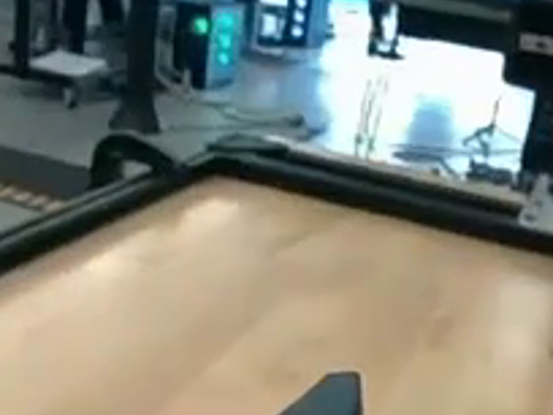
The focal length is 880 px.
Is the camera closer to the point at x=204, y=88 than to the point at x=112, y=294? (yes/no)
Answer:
No.
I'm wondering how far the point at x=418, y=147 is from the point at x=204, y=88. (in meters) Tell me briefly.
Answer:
Straight line: 1.40 meters.
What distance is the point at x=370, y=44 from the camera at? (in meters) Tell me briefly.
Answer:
1.45 meters from the camera.
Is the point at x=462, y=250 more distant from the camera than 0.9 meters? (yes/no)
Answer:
No.
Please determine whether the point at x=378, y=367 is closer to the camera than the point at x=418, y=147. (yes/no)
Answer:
Yes.
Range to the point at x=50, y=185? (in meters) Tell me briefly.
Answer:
Depth: 3.28 meters.
